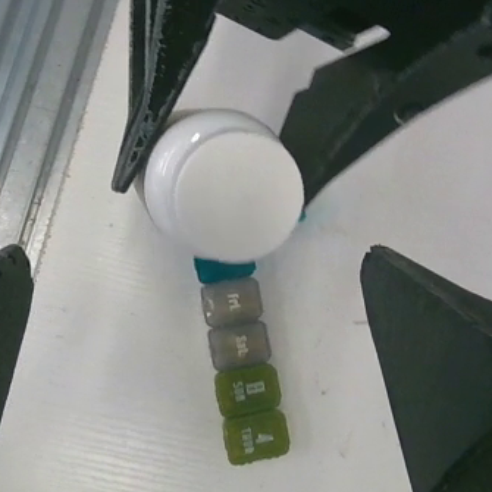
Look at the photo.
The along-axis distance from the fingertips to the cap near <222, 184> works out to 0.024 m.
